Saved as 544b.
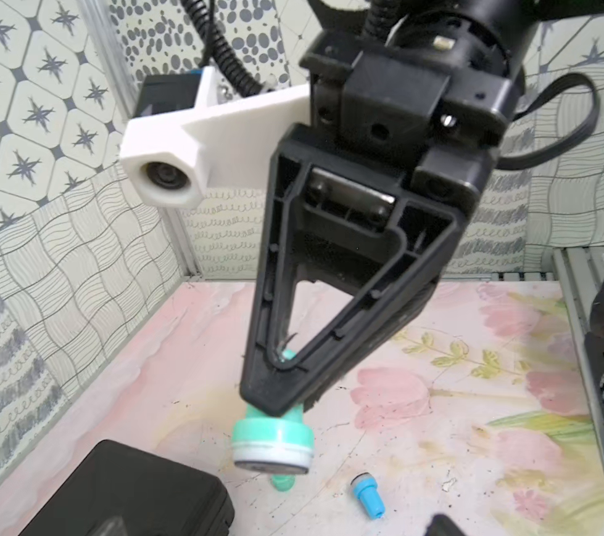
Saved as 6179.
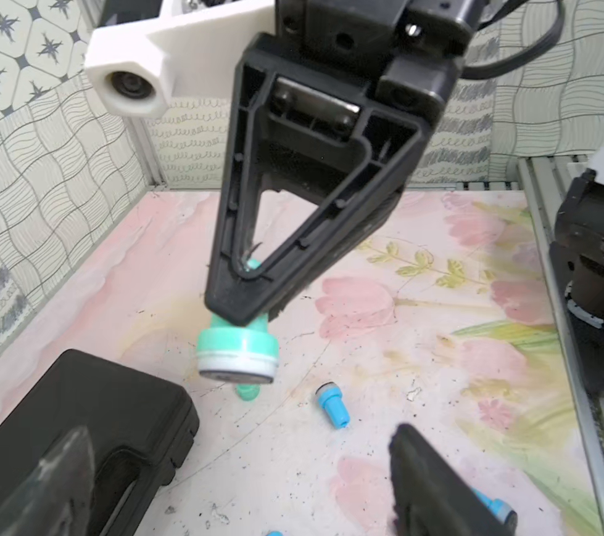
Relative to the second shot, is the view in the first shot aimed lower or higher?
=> higher
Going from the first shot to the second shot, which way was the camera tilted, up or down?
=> down
